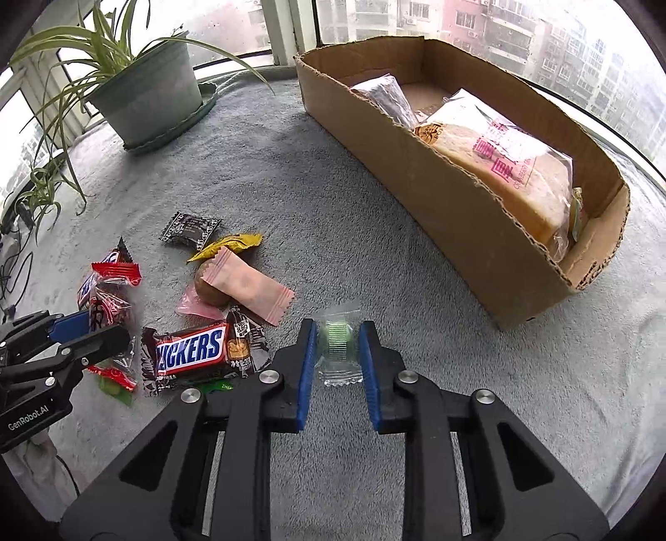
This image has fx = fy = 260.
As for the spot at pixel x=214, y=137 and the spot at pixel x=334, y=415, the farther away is the spot at pixel x=214, y=137.
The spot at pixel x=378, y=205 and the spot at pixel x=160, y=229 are 168 mm apart.
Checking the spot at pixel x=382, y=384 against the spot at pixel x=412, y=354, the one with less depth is the spot at pixel x=382, y=384.
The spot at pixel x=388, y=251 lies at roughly 146 mm from the camera.
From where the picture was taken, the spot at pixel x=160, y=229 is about 171 mm away.
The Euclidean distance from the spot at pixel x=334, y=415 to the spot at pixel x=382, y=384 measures 51 mm.
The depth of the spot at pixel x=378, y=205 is 160 mm.
